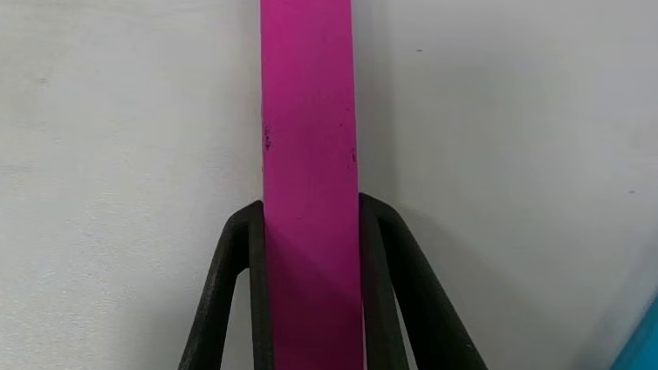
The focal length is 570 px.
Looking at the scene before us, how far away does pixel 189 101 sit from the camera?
13.3cm

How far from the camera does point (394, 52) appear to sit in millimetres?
141

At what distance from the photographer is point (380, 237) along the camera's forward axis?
11.3 cm

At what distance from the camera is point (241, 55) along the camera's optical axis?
13.7 cm

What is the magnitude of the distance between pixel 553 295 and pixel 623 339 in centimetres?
1.8

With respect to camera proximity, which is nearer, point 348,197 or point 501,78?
point 348,197

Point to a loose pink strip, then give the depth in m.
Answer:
(309, 140), 0.116 m

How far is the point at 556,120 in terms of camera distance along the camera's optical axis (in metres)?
0.141

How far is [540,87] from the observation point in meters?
0.142

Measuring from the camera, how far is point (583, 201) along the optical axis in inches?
5.39

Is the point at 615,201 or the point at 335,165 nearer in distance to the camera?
the point at 335,165

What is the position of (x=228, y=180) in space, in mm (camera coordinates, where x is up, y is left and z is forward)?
(1, 23, 130)

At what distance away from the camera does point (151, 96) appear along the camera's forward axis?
133 millimetres

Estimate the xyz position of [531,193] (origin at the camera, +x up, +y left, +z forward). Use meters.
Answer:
(-0.002, -0.046, 0.136)

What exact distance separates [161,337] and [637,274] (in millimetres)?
108

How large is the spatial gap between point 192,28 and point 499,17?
0.242ft

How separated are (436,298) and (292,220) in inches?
1.27
